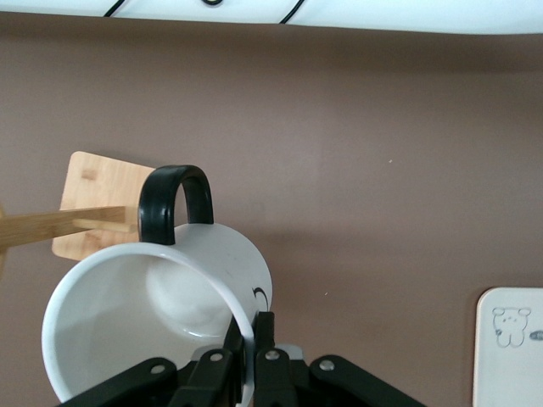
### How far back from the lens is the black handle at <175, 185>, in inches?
Its depth is about 6.1 in.

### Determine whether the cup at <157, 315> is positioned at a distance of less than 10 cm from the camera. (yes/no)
no

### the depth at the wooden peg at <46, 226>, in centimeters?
About 31.4 cm from the camera.

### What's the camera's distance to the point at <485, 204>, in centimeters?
Around 50.0 cm.

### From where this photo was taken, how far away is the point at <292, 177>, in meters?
Estimated at 0.495 m.

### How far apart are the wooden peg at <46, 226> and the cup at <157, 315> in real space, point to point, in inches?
Just about 7.4 in.

